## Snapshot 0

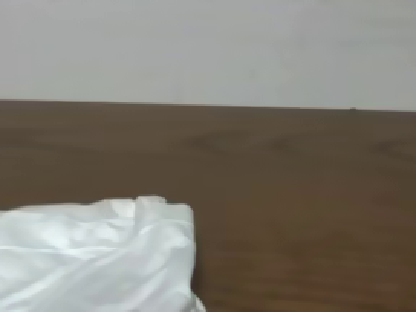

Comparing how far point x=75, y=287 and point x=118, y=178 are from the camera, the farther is point x=118, y=178.
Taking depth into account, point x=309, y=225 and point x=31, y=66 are 39.7 cm apart.
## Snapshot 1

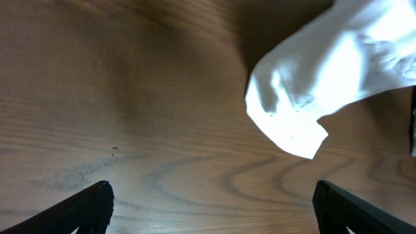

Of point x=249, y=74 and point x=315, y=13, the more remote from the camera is point x=315, y=13.
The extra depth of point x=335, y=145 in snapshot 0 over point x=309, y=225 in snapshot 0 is 12.5 cm.
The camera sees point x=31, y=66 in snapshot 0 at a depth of 61.7 cm.
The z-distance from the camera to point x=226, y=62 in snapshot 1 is 33.5 cm.
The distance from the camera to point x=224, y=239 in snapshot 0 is 39.1 cm.
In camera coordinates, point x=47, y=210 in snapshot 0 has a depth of 36.1 cm.
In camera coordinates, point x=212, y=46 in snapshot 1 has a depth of 32.8 cm.
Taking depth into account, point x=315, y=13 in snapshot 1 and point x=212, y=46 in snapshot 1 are 23.7 cm apart.
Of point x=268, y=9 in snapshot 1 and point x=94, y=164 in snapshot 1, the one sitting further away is point x=268, y=9 in snapshot 1.
